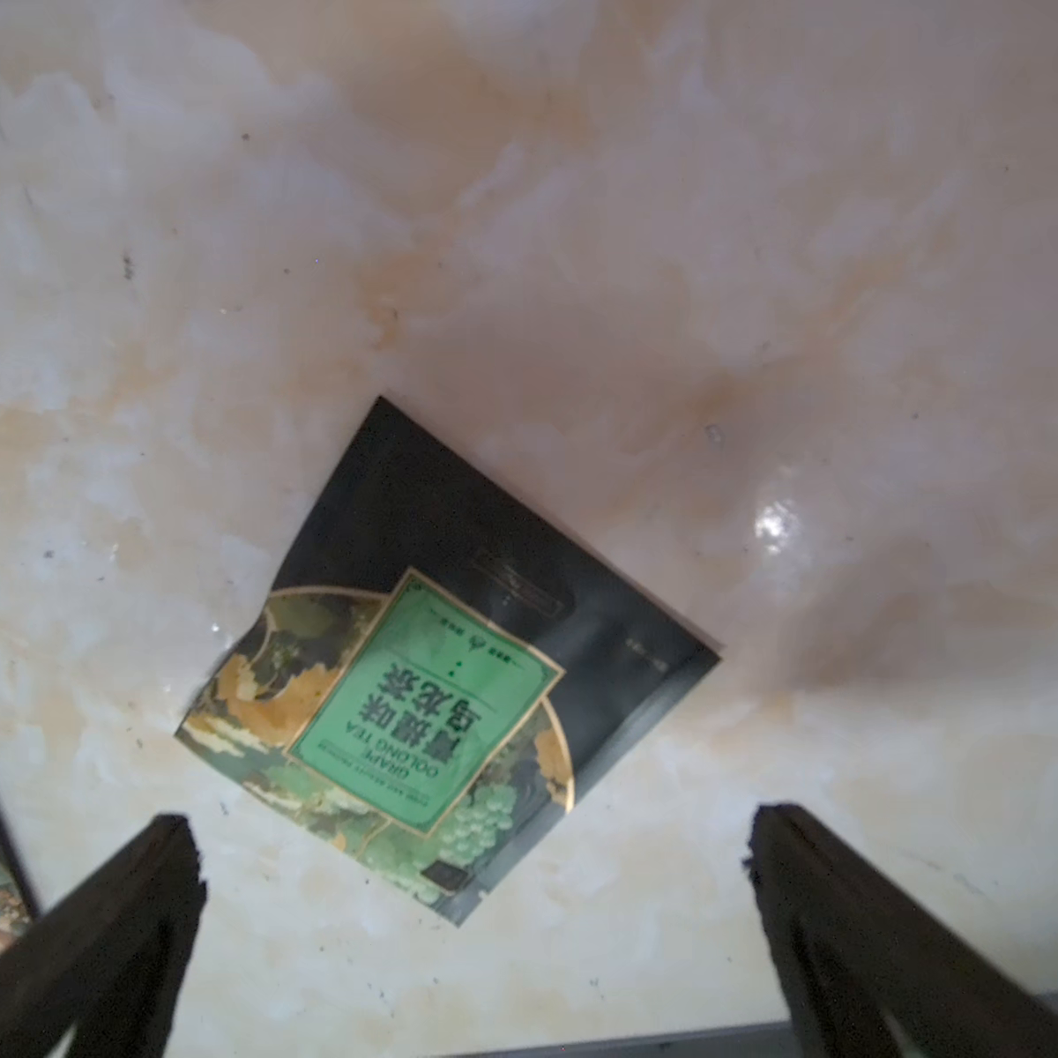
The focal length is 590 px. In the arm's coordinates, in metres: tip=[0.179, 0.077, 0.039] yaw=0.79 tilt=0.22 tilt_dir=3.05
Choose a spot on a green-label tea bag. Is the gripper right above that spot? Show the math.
Green-label tea bag: at (426, 696)
Going straight down, the gripper lands at: (494, 725)
Error right in the picture ≈ -0.016 m
Error up in the picture ≈ 0.006 m
Picture right, in the arm's axes = (cos(yaw), sin(yaw)) = (cos(0.79), sin(0.79)) = (0.704, 0.710)
Picture up, in the arm's axes = (-sin(yaw), cos(yaw)) = (-0.710, 0.704)
Move = error right × picture right + error up × picture up = -0.016 × (0.704, 0.710) + 0.006 × (-0.710, 0.704) = (-0.016, -0.007) m
Target = tip + move = (0.179, 0.077) + (-0.016, -0.007) = (0.163, 0.070) m
Length of the move = √((-0.016)² + (-0.007)²) = 0.017 m
Lined up (within 0.02 m)? 0.017 < 0.02, so yes
